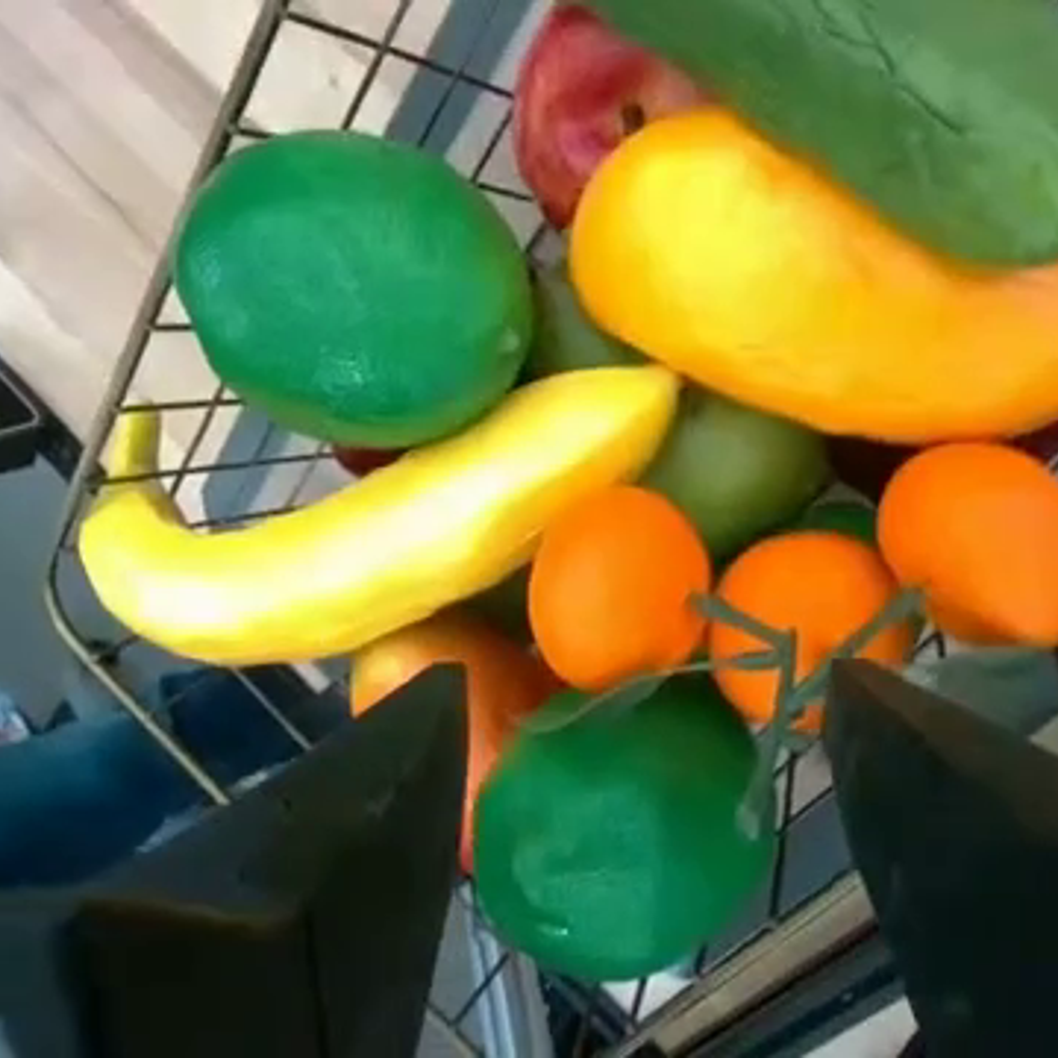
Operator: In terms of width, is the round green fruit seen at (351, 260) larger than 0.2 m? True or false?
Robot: False.
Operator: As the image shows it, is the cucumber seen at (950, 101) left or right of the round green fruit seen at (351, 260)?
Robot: Right.
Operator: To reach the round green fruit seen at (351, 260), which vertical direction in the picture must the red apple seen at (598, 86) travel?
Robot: Down.
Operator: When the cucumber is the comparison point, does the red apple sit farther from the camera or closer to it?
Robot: Farther.
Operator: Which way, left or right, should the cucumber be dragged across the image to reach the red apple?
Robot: Left.
